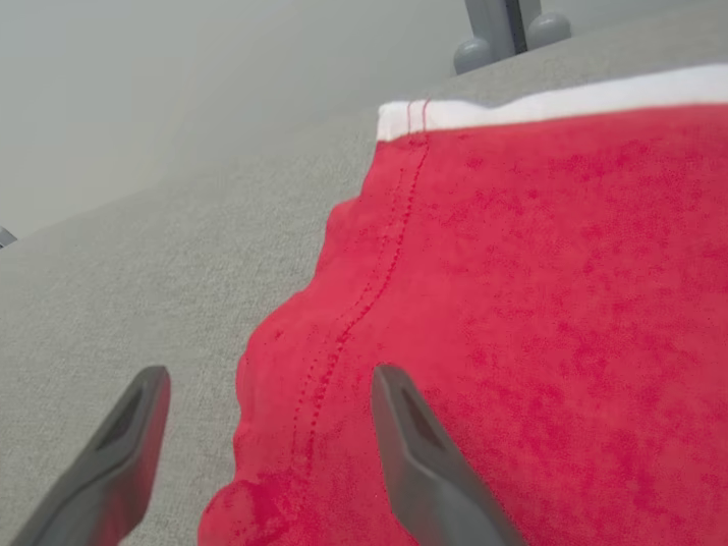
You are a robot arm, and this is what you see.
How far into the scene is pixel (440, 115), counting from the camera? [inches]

I'd say 6.2 inches.

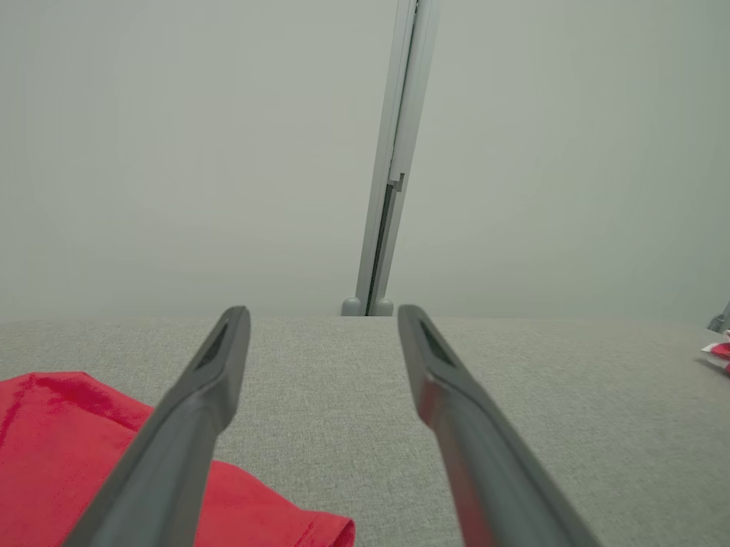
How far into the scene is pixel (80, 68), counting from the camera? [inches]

I'd say 20.6 inches.

